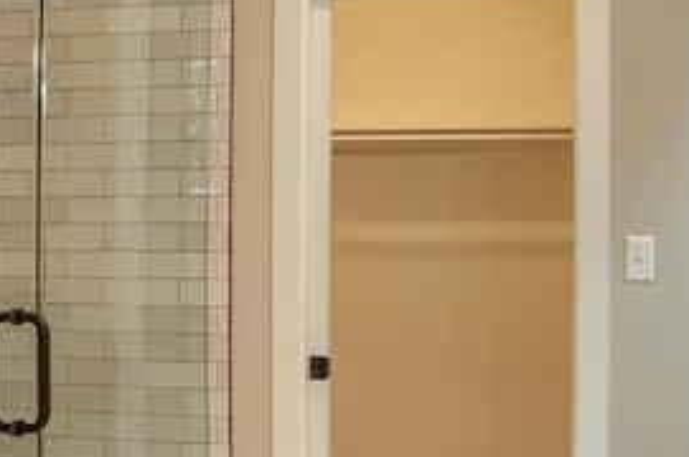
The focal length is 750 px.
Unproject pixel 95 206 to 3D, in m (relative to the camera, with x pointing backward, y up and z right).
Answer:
(-2.13, 0.06, -0.66)

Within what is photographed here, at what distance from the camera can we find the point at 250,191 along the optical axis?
81.7 inches

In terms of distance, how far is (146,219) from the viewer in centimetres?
215

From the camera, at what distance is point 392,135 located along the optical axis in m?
3.26

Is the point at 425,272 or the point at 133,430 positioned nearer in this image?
the point at 133,430

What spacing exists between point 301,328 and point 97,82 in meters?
0.86

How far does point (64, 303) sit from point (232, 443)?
23.0 inches

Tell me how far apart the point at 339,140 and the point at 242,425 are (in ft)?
5.10

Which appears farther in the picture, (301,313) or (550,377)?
(550,377)

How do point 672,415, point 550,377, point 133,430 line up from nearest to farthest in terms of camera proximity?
point 672,415, point 133,430, point 550,377

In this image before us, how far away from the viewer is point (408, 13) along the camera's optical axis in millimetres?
3317

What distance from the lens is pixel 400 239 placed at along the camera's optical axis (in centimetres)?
335

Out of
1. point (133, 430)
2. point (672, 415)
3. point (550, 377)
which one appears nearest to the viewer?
point (672, 415)

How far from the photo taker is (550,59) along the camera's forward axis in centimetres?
317

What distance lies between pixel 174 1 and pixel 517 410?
2.22 meters

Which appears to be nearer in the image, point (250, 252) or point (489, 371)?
point (250, 252)

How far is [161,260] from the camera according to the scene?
2.14 metres

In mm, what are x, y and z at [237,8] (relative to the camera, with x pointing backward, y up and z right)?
(-2088, 598, -276)

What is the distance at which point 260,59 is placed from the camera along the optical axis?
207 cm

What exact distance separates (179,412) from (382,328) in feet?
4.60

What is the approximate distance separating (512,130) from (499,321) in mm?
841

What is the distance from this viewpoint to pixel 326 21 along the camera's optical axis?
2.09 m

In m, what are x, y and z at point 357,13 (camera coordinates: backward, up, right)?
(-3.41, 0.97, 0.08)
